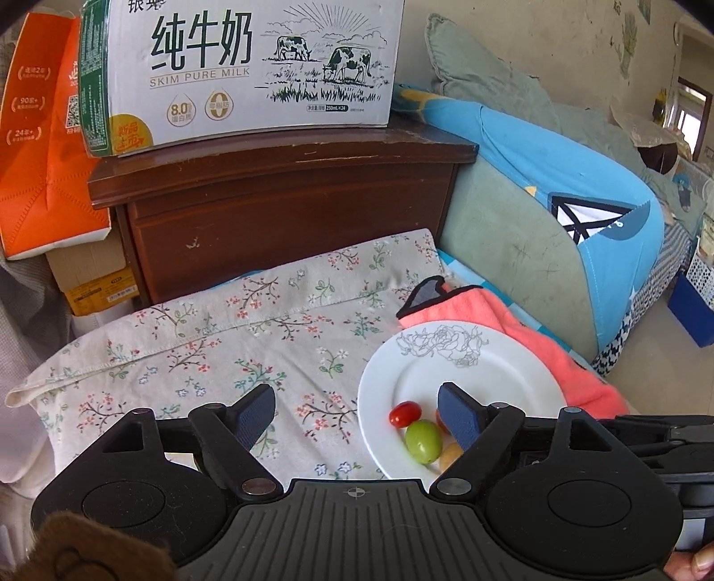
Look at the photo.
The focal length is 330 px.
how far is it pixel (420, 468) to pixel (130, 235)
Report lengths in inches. roughly 13.5 inches
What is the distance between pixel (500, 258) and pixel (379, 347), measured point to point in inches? roughly 9.8 inches
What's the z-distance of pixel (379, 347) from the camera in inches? roughly 13.3 inches
